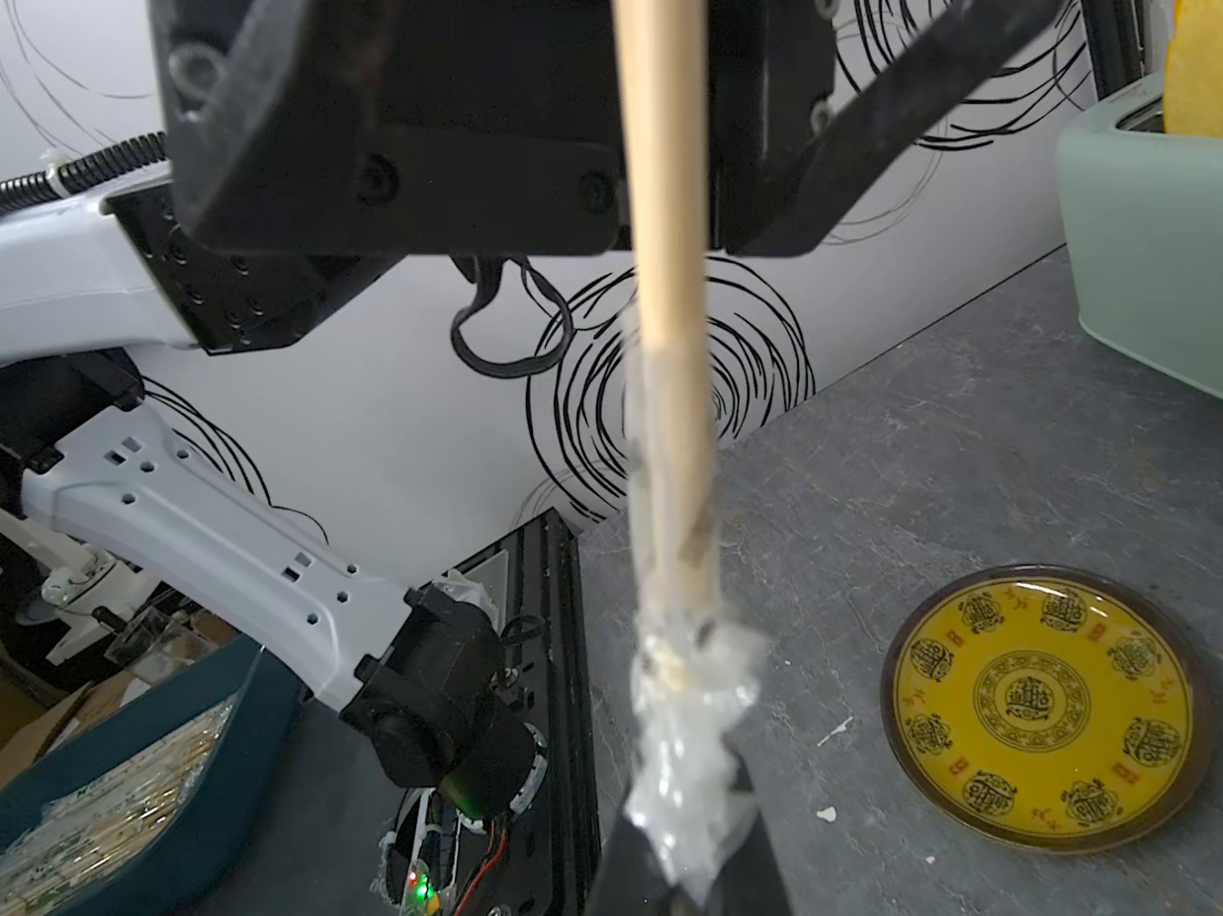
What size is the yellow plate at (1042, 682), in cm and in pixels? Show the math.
True span ≈ 14.1 cm
Edges: (1047, 566), (1047, 850)
Span in the image = 850 - 566 = 284 px
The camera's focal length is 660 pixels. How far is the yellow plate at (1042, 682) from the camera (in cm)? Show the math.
Distance from the camera = focal length × true span / span in the image = 660 × 14.1 / 284 = 32.8 cm
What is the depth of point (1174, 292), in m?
0.414
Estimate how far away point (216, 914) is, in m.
0.510
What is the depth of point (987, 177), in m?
0.704
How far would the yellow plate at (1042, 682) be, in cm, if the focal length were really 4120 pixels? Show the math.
Distance from the camera = focal length × true span / span in the image = 4120 × 14.1 / 284 = 204.5 cm
